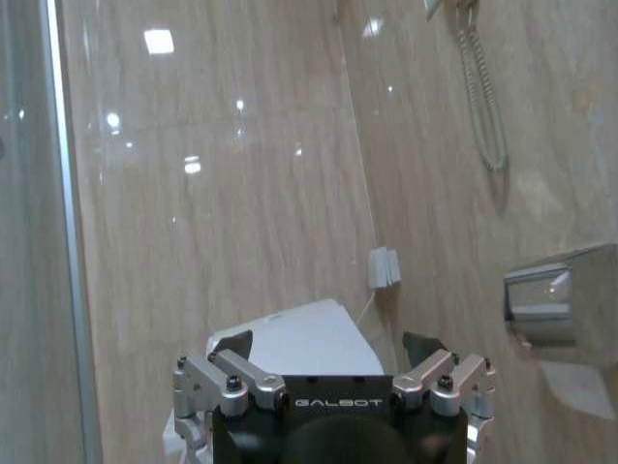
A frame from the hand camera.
Input: When you look at this photo, can you tell me which of the two, pixel (419, 182) or pixel (474, 98), is positioned farther away from the camera that took it?
Output: pixel (419, 182)
Input: Can you estimate how far pixel (401, 236) is from pixel (29, 175), in centimetres? A rough figure will do. Digits only.
Output: 129
Input: From the camera, how far is pixel (401, 236), in centimetres? A rough figure will do. Digits only.
Output: 112
Input: camera to pixel (119, 179) distance pls
Measure in centimetres. A rough figure will do. Digits only.
Output: 112
Input: Tell me how far it is between pixel (419, 182) and pixel (370, 257). Measure in centimetres. A rough figure will do. Digits only.
Output: 33
Input: how far away is pixel (474, 98) from pixel (119, 179)
Measure in centimetres. A rough figure will do. Digits only.
Output: 114
Input: What depth would a depth sensor at the camera report for pixel (298, 255), in centimetres? A rough figure will do. Digits only.
Output: 123
